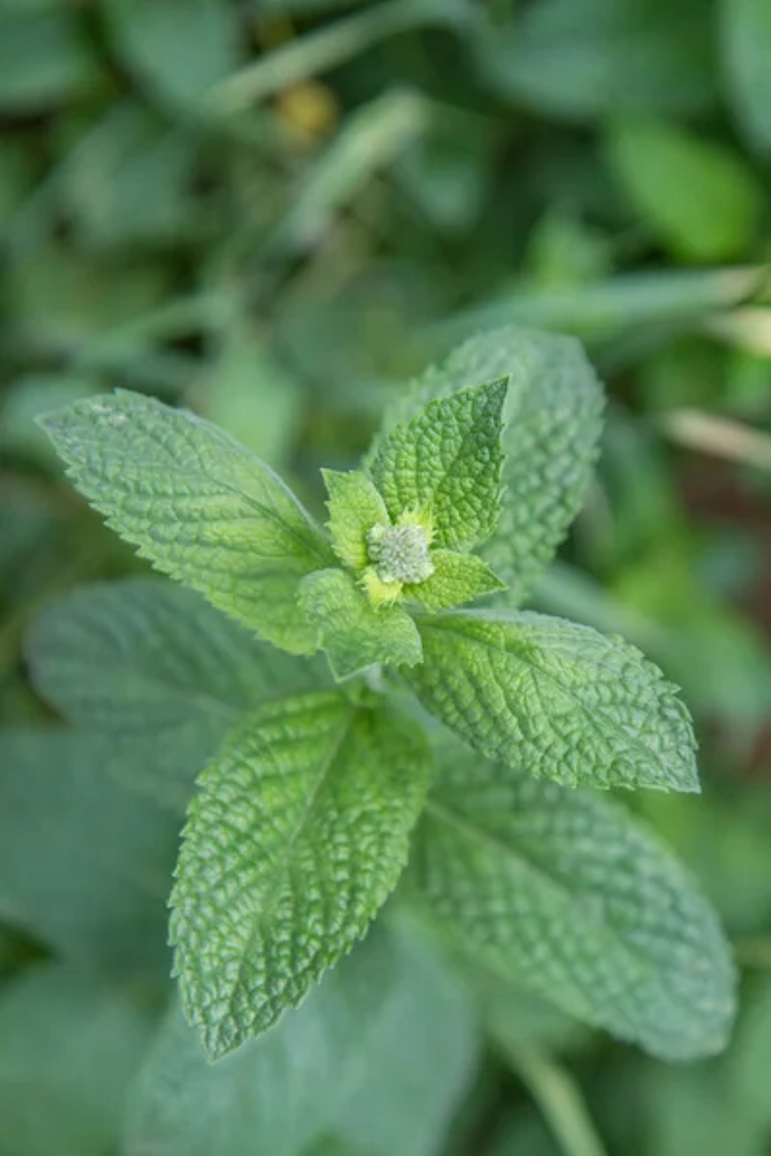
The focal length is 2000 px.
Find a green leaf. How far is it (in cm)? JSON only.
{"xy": [288, 858], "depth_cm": 25.2}
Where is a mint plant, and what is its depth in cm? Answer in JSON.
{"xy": [390, 706], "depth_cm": 27.4}
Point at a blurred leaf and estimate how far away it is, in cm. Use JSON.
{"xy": [573, 906], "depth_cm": 28.1}
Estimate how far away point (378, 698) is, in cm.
27.0
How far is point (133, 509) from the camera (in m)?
0.245
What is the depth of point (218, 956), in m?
0.239
